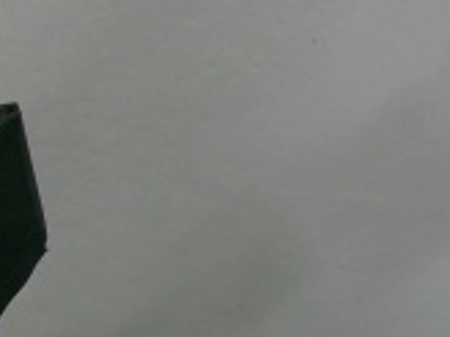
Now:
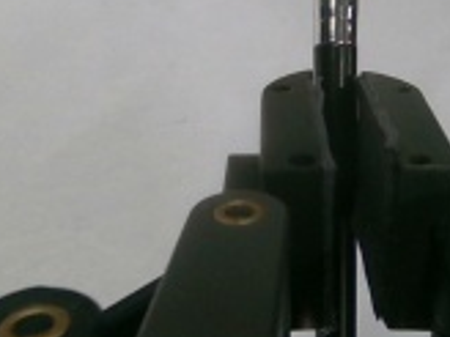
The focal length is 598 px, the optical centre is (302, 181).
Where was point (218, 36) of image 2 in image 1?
out of view
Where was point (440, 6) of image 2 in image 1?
out of view
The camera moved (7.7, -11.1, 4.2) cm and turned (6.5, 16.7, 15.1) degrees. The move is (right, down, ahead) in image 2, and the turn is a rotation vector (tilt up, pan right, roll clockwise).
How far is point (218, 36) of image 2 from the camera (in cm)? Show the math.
Same point in image 1: out of view, so can't triangulate
Depth by eye ≈ 23.9 cm
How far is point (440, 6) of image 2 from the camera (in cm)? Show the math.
Same point in image 1: out of view, so can't triangulate
Depth by eye ≈ 27.8 cm
